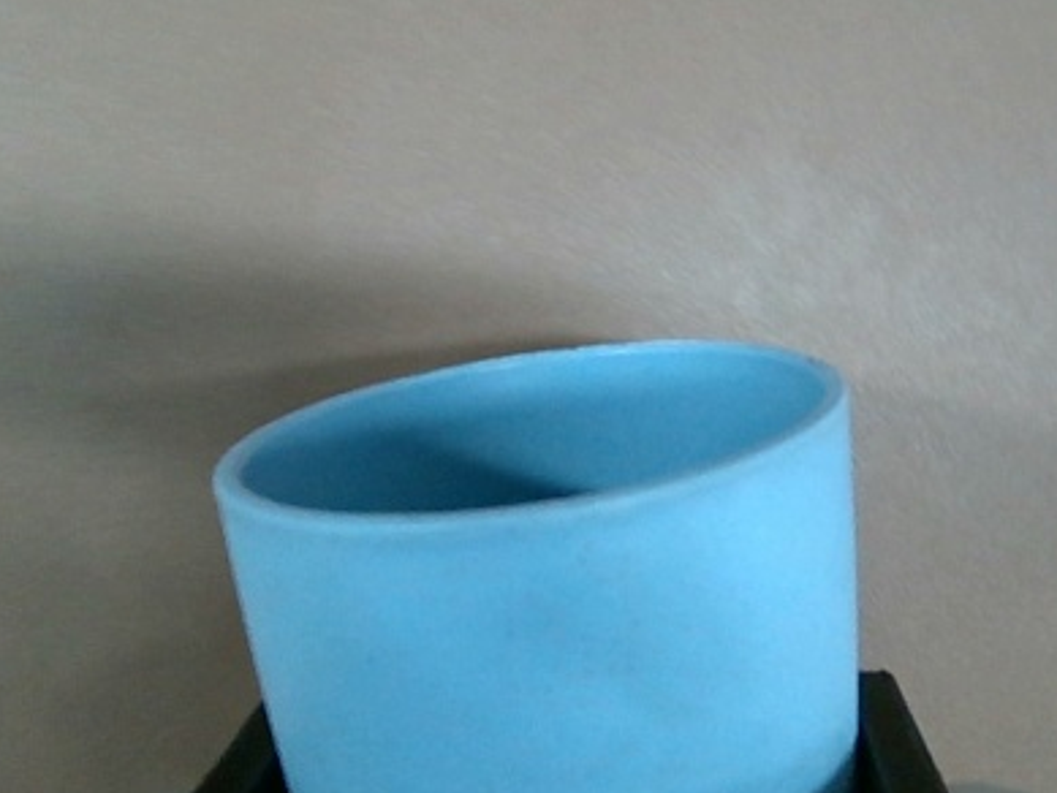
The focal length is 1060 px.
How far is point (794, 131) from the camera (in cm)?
19.7
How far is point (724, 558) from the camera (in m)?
0.105
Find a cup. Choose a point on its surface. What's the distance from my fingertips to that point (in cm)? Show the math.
Where the fingertips would meet: pixel (589, 710), depth: about 16.4 cm
Cup: pixel (547, 582), depth: about 9.9 cm
Ahead = object depth - fingertip depth = 9.9 - 16.4 = -6.5 cm
Right of the fingertips: about 0.0 cm
Down from the fingertips: about -3.6 cm
Total distance = sqrt(ahead^2 + right^2 + down^2) = sqrt((-6.5)^2 + 0.0^2 + (-3.6)^2) = 7.4 cm
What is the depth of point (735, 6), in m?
0.195
